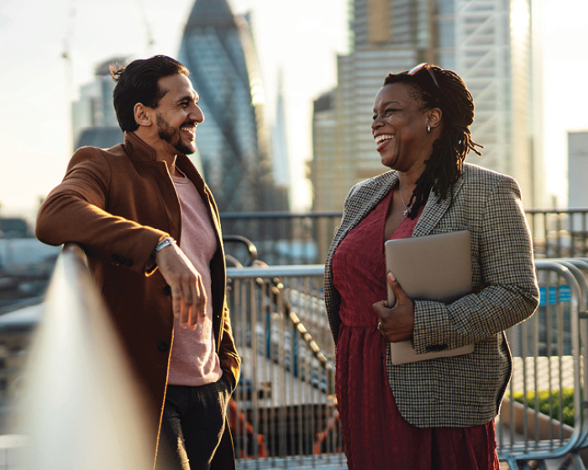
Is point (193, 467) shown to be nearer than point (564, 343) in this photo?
Yes

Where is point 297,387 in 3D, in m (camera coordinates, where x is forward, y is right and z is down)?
(3.88, 0.03, 1.06)

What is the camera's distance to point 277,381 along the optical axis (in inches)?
153

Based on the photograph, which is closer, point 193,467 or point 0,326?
point 0,326

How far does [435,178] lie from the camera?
79.7 inches

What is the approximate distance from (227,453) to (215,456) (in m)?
0.04

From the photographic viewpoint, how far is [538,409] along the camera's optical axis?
12.6 ft

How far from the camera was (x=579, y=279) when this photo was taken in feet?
12.0

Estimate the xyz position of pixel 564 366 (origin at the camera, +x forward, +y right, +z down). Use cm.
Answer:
(372, 182, 88)

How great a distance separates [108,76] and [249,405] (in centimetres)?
356

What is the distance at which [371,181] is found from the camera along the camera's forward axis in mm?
2420

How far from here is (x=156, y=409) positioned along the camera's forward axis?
170 cm

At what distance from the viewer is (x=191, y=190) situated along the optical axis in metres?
2.11

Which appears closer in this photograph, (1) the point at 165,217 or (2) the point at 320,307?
(1) the point at 165,217

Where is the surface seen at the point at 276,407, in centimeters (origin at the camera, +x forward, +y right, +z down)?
(385, -12, 120)

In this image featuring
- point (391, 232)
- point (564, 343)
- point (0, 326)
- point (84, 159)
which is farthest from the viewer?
point (564, 343)

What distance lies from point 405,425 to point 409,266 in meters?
0.55

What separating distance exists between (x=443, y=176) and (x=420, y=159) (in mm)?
166

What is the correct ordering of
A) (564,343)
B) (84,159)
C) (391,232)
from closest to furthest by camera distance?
1. (84,159)
2. (391,232)
3. (564,343)

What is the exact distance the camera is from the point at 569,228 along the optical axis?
27.5ft

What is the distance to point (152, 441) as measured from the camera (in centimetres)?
168

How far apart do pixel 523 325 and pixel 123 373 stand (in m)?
3.13

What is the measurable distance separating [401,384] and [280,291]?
1946 millimetres
